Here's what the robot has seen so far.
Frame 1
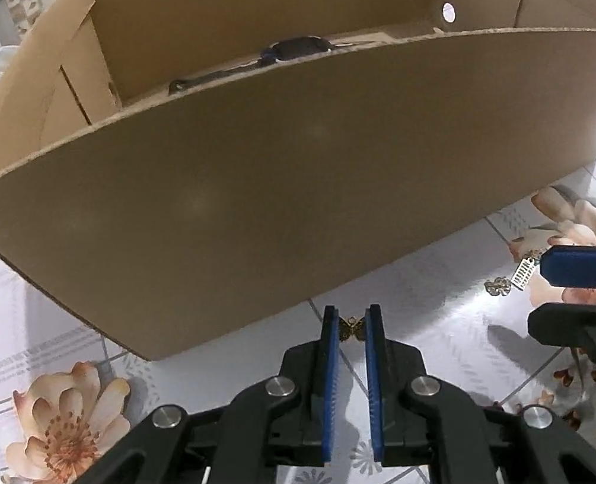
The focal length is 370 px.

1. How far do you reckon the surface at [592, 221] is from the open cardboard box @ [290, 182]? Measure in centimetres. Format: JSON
{"estimate_cm": 19.0}
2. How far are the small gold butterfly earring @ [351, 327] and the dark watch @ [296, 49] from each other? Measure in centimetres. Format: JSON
{"estimate_cm": 20.3}
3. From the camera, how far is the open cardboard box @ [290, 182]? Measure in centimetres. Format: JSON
{"estimate_cm": 8.8}
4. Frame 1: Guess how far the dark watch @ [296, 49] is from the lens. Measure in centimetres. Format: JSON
{"estimate_cm": 24.3}
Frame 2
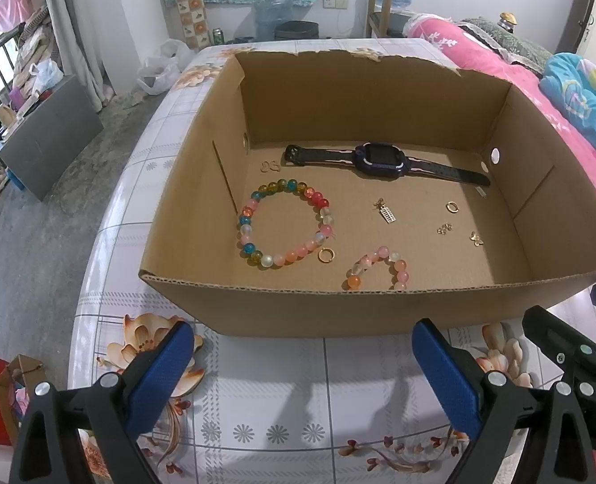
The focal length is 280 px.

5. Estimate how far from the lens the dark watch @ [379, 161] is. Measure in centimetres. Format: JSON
{"estimate_cm": 25.8}
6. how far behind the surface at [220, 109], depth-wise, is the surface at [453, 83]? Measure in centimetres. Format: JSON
{"estimate_cm": 3.2}
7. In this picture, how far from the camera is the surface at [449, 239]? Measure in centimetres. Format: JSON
{"estimate_cm": 22.6}
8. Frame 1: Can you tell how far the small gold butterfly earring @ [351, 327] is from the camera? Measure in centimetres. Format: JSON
{"estimate_cm": 14.7}
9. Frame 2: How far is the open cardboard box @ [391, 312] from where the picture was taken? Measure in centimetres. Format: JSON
{"estimate_cm": 11.6}
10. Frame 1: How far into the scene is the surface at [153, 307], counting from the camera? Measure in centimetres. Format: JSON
{"estimate_cm": 11.1}
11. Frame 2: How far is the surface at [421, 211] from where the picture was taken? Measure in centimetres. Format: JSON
{"estimate_cm": 24.2}
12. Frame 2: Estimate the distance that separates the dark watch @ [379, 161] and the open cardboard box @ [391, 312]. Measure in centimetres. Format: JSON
{"estimate_cm": 18.6}
